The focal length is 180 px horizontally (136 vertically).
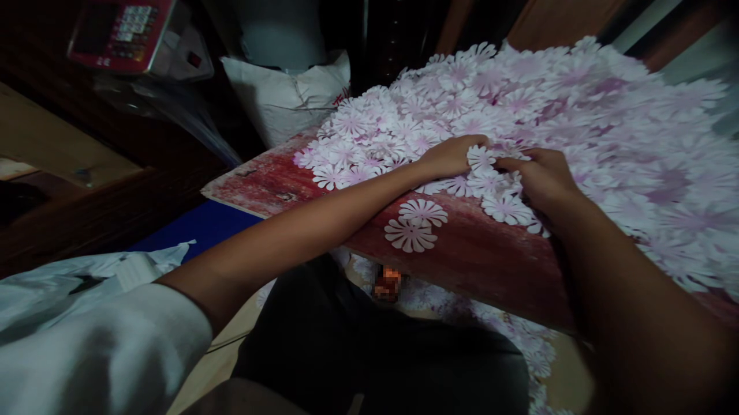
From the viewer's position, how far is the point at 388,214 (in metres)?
0.234

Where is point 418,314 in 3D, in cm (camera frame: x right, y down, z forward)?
(17.0, 41.8, 53.2)

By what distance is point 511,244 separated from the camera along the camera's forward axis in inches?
8.22

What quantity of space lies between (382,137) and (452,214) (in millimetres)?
193

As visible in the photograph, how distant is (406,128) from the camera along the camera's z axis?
31.5cm

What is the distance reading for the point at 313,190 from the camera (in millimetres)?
259

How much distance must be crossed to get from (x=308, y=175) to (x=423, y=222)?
0.625ft

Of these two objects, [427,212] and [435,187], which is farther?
[435,187]

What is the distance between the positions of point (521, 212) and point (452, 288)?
16.2 cm

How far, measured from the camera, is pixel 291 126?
0.472 meters

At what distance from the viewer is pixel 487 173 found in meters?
0.254

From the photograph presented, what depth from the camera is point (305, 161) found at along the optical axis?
0.955ft

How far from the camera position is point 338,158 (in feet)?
0.878

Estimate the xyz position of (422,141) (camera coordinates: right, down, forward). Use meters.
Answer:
(0.105, -0.147, 0.307)

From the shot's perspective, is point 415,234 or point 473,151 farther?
point 473,151

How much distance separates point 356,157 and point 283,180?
0.121 m

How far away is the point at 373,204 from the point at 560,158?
0.796ft

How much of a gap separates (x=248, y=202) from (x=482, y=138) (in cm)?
35.0

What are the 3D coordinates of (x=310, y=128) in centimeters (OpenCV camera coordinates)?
(-10.9, -22.3, 38.8)

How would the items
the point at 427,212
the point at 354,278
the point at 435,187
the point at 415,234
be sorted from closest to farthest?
the point at 415,234 → the point at 427,212 → the point at 435,187 → the point at 354,278

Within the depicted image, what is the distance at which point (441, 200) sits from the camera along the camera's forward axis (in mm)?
253

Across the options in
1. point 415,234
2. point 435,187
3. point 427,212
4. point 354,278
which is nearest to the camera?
point 415,234
